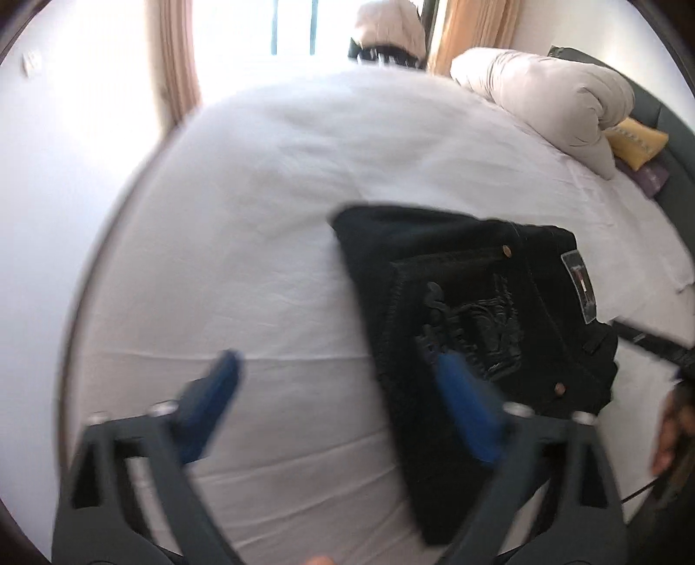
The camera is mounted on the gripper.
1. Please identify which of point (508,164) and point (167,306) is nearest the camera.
That's point (167,306).
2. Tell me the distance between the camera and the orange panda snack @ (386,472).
I don't see any orange panda snack in this image.
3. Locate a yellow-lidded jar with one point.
The camera can't see the yellow-lidded jar from here.
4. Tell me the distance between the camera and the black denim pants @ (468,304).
It's about 178 millimetres away.
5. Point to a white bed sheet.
(269,183)
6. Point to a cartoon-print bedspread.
I can't see the cartoon-print bedspread here.
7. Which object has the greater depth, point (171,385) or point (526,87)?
Probably point (526,87).
